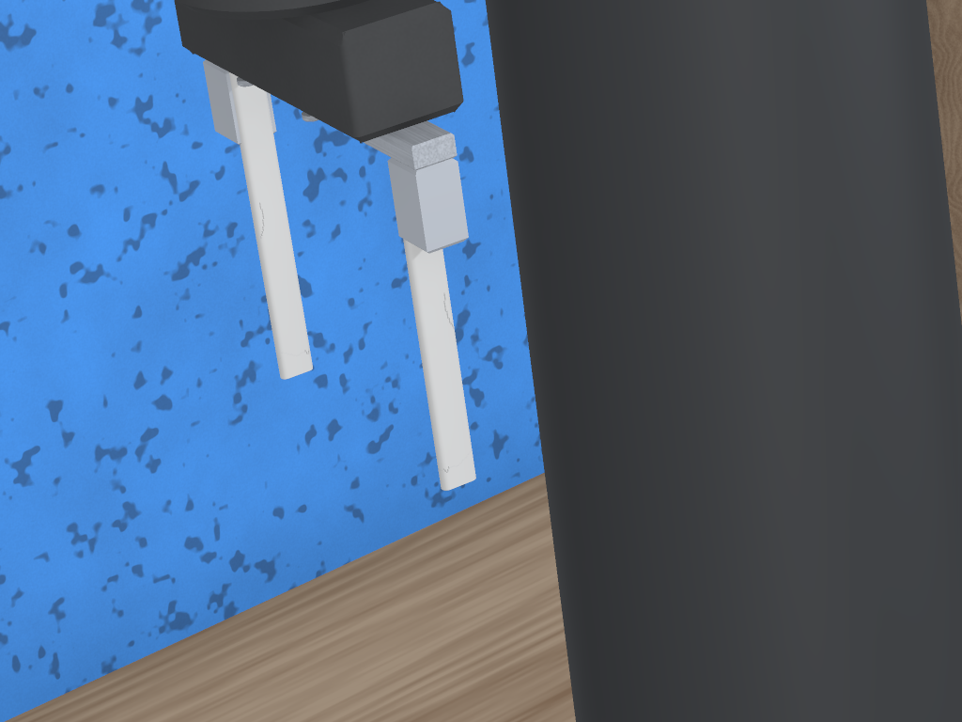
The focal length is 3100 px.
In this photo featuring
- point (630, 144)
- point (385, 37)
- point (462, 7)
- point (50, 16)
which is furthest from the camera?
point (462, 7)

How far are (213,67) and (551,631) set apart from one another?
30.0cm

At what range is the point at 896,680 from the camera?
33.5 centimetres

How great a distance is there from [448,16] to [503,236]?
390 mm

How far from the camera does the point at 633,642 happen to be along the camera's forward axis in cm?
34.0

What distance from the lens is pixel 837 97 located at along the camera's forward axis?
0.33 metres

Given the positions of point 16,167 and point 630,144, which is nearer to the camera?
point 630,144

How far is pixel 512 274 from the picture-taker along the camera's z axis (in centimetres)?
109.5

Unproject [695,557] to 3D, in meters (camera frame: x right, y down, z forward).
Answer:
(0.023, 0.021, 0.333)

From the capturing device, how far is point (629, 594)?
0.34m

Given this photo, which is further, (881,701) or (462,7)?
(462,7)

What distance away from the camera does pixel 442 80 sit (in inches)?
27.71

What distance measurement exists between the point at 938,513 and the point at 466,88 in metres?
0.73

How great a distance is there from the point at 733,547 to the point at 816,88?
0.163ft

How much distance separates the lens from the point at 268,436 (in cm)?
103.5

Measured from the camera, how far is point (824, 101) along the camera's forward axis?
0.33 meters

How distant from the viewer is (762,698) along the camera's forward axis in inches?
13.11

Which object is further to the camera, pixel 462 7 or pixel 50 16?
pixel 462 7

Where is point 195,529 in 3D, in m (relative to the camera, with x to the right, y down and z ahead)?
(-0.094, 0.056, 1.023)

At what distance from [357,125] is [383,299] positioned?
0.36m

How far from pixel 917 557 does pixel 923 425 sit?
1.4 cm

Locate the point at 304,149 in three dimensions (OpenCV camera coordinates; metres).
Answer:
(-0.058, -0.069, 1.016)

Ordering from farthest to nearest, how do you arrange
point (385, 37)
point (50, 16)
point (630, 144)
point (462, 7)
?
point (462, 7)
point (50, 16)
point (385, 37)
point (630, 144)
